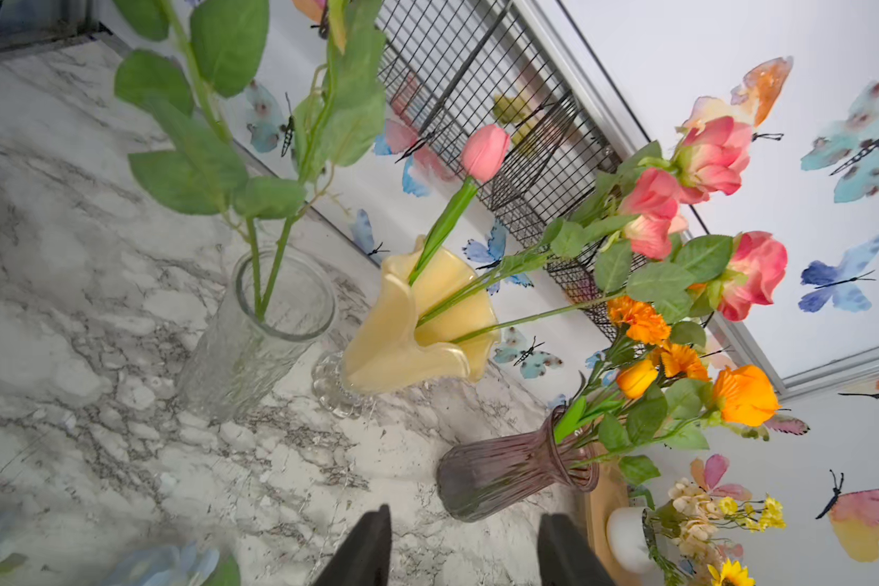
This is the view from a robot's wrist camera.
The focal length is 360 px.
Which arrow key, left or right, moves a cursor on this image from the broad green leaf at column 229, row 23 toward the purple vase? right
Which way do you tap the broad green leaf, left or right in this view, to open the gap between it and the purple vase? left
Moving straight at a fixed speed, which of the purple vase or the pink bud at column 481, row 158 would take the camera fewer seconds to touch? the pink bud
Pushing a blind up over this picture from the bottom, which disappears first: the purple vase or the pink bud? the purple vase
